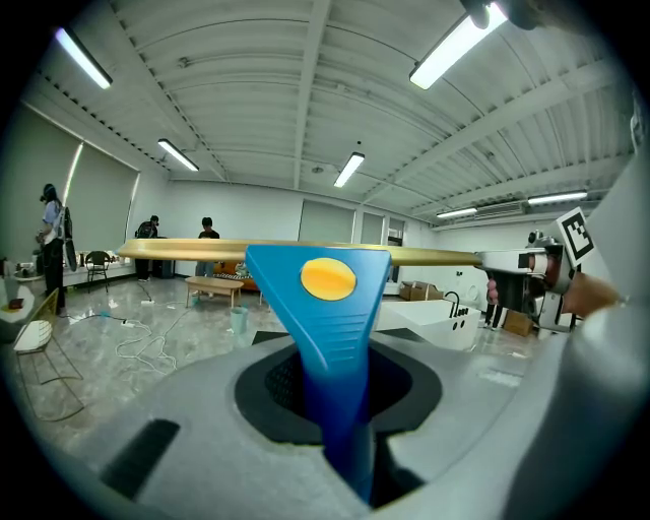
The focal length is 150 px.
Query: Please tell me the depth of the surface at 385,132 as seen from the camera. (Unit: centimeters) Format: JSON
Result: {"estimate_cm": 173.2}
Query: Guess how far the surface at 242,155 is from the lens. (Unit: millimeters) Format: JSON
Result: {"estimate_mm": 2514}
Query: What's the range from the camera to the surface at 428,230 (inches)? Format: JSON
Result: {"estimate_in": 202.9}
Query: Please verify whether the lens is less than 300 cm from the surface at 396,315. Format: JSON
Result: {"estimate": true}
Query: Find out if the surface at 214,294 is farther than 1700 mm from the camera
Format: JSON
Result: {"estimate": true}
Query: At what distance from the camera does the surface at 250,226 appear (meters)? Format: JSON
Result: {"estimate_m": 3.693}
